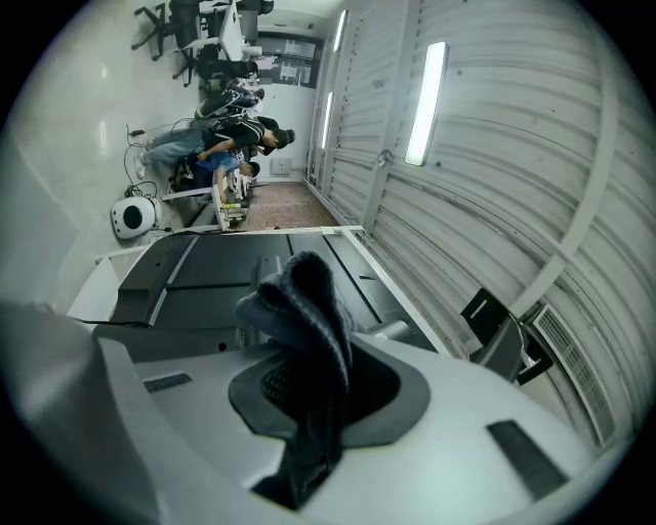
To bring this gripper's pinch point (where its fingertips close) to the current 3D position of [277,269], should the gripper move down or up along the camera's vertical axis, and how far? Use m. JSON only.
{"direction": "up", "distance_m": 0.036}

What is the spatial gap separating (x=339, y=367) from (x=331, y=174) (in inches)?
165.35

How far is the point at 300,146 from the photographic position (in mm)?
4101

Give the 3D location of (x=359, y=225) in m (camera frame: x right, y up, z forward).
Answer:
(0.442, 0.547, 2.466)

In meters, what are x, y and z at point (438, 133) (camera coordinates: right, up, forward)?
(1.053, 1.241, 1.102)

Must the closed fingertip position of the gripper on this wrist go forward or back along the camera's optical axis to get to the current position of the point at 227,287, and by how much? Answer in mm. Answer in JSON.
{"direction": "forward", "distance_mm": 185}

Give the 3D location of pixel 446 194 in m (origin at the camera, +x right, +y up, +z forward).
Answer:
(1.094, 0.617, 1.222)

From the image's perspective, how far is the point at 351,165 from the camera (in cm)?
278.6

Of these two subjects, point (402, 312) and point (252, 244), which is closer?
point (402, 312)

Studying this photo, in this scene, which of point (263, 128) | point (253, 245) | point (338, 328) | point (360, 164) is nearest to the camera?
point (338, 328)

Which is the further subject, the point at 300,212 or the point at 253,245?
the point at 300,212

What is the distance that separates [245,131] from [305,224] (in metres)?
1.59

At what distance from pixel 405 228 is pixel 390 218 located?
1.020ft

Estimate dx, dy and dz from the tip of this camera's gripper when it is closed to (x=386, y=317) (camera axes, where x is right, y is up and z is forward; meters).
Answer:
(0.129, -0.078, 0.216)

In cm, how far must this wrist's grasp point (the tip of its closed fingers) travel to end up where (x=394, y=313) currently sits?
29.6

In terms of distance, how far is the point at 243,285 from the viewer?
0.31 m

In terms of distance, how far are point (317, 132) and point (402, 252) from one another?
4.22 meters

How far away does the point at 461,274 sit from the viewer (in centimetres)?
117.0

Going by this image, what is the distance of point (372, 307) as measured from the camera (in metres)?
0.34

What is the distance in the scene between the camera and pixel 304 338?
74mm

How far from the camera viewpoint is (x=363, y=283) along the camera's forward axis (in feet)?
1.35

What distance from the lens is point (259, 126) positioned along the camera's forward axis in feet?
3.74

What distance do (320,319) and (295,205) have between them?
11.085ft

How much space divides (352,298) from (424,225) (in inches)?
62.82

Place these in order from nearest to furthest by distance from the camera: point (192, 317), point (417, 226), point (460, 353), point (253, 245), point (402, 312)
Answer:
point (192, 317), point (402, 312), point (253, 245), point (460, 353), point (417, 226)

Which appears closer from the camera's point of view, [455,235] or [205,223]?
[455,235]

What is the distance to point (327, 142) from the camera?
9.972 ft
